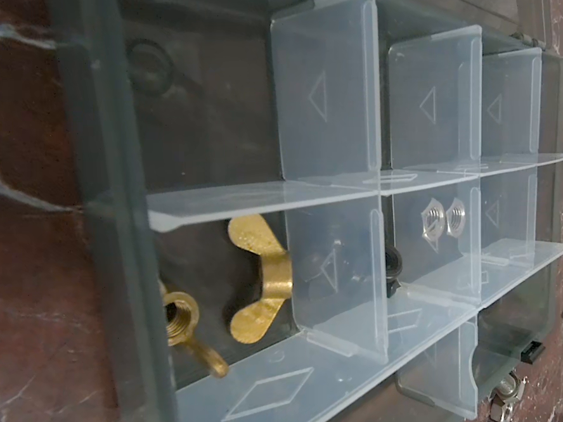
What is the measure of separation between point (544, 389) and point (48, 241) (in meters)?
0.508

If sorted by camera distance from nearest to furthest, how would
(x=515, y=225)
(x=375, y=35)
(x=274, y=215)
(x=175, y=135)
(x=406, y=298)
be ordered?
1. (x=375, y=35)
2. (x=175, y=135)
3. (x=274, y=215)
4. (x=406, y=298)
5. (x=515, y=225)

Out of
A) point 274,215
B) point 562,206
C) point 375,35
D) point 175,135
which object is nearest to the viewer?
point 375,35

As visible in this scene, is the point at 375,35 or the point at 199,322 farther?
the point at 199,322

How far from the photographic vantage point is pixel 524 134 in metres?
0.232

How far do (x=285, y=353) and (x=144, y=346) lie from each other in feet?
0.246

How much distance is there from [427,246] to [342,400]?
106 mm

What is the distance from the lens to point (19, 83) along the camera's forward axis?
0.142 meters

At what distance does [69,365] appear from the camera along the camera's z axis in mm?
153

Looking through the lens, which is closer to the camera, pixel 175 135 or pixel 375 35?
pixel 375 35

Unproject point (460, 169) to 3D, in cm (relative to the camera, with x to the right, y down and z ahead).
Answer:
(8.6, -1.9, 19.3)

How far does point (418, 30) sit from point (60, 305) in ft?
0.555

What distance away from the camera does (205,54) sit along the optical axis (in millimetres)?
169

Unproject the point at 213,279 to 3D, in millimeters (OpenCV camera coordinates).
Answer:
(-23, 25, 176)

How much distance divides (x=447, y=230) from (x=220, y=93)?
11.9cm

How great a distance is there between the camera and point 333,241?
0.169 m

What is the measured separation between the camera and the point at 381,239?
14.9 cm

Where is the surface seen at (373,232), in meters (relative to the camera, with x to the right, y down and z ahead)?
(0.033, 0.007, 0.151)

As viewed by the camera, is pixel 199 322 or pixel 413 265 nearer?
pixel 199 322

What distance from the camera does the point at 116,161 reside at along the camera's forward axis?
0.109 m

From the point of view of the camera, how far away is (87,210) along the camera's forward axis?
151 millimetres

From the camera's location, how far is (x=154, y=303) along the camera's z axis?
4.51 inches

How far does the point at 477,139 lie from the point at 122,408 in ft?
0.568
